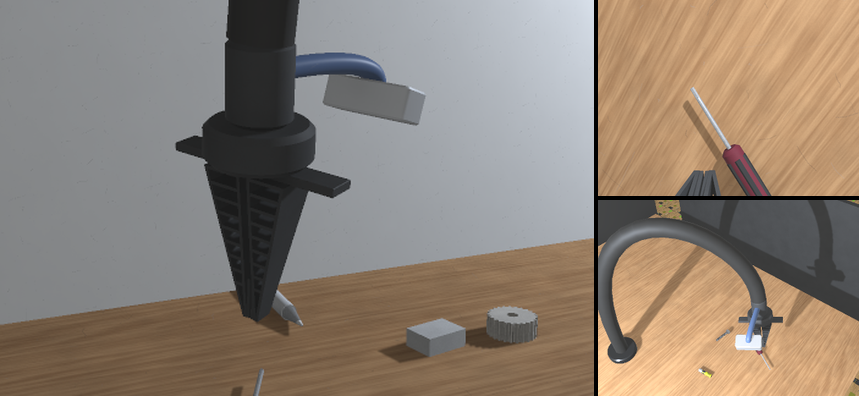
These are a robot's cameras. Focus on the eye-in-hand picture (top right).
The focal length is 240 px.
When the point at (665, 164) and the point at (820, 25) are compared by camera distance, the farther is the point at (665, 164).
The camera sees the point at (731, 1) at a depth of 0.192 m.
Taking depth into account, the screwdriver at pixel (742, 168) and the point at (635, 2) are 0.165 m apart.
